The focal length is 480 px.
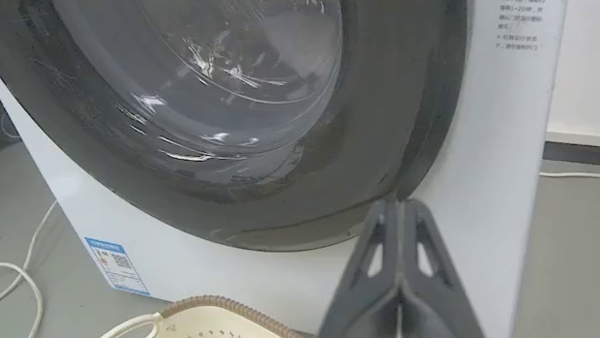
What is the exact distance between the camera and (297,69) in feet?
1.500

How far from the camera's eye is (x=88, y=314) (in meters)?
0.811

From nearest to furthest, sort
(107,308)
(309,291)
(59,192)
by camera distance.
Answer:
(309,291), (59,192), (107,308)

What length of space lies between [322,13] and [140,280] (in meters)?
0.520

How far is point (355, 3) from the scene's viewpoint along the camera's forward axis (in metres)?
0.319

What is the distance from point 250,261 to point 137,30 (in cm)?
28.9

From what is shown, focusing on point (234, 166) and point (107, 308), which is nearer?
point (234, 166)

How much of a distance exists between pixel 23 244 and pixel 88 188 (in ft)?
1.491

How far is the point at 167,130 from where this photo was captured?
534 mm

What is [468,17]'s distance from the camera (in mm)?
289

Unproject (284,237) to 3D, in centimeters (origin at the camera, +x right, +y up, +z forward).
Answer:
(-1.5, -6.6, 46.7)

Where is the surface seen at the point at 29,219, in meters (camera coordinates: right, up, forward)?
(-0.549, -0.105, 1.074)

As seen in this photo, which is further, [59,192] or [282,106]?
[59,192]

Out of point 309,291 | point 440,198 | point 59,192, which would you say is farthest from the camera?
point 59,192

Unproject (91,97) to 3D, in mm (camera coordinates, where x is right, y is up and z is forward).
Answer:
(-210, 73, 530)

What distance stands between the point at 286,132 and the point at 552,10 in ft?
0.836

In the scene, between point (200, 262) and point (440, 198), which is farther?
point (200, 262)

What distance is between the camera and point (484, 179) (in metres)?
0.391

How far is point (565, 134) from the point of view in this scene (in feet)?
2.893

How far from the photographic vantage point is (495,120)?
35.6 centimetres

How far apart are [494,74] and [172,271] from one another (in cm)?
52.7

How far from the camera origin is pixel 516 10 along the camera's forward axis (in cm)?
30.6

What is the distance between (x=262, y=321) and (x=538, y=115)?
372 millimetres
